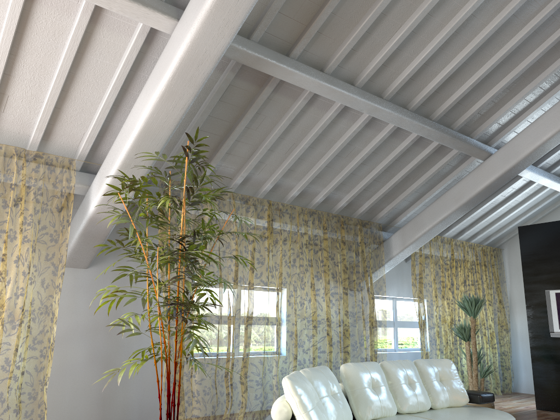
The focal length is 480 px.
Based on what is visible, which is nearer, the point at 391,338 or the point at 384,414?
the point at 384,414

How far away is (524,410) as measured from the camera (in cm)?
664

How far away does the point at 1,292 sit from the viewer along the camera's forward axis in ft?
49.8

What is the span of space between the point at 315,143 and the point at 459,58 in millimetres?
1722

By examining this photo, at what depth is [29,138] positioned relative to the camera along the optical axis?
4400 millimetres

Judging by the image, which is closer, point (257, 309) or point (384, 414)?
point (384, 414)

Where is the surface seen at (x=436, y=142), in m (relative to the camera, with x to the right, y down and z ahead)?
(1.95, -0.84, 6.05)

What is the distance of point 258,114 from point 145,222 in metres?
2.00

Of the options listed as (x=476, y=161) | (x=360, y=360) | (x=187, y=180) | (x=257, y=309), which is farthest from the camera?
(x=360, y=360)

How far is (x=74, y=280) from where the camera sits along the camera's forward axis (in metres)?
5.20

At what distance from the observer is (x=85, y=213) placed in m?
4.67

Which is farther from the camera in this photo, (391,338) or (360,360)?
(360,360)

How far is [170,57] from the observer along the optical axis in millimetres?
3550

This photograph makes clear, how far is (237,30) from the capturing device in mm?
3414

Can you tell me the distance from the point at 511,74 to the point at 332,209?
8.93 ft

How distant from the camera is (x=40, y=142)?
173 inches

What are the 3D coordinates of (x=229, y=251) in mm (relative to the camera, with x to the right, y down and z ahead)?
(-1111, 919, 10653)

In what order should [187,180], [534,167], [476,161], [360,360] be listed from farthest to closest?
1. [360,360]
2. [534,167]
3. [476,161]
4. [187,180]

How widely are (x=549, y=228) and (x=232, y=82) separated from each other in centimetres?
521

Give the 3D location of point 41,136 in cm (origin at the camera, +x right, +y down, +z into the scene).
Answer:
(-214, -65, 434)

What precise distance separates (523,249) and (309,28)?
16.6 ft

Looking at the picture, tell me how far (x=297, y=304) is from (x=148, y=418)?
508 centimetres

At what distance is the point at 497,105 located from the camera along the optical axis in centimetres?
583
